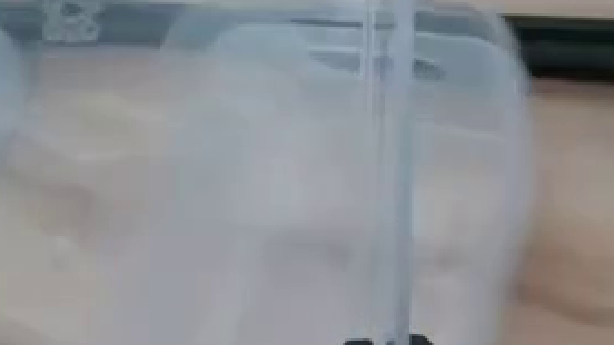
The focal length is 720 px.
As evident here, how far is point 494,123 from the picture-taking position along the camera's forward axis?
33.3 centimetres

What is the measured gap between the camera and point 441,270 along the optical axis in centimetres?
31.7

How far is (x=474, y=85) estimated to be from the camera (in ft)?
1.112

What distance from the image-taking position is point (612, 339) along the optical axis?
10.84 inches

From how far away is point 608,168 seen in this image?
30.4 cm

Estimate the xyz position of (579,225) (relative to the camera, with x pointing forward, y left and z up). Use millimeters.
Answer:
(299, -113, -23)

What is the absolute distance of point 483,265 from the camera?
309 millimetres

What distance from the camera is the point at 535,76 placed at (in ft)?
1.101

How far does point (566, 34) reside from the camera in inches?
12.73

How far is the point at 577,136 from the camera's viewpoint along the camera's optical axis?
316mm

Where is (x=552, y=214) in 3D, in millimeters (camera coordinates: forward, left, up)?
(306, -104, -18)

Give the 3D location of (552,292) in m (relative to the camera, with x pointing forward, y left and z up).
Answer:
(0.293, -0.100, -0.049)
